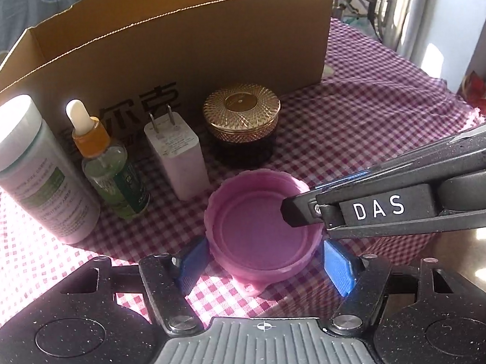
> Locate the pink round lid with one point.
[260, 225]
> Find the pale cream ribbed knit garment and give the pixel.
Not in this picture
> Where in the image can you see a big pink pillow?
No big pink pillow in this image
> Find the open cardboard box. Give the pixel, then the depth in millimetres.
[176, 43], 166mm
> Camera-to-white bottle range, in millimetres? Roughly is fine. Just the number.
113
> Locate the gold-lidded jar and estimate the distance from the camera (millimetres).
[242, 122], 177mm
